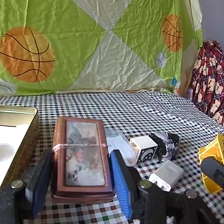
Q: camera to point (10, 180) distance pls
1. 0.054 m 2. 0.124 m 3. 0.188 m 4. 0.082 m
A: 2
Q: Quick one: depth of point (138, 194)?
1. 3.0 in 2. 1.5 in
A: 1
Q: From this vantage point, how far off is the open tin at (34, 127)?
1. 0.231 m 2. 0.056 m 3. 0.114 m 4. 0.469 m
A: 1
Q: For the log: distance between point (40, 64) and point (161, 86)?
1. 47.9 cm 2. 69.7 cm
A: 1
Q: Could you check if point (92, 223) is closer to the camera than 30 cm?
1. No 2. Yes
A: 2
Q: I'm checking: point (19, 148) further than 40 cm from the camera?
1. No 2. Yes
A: 1
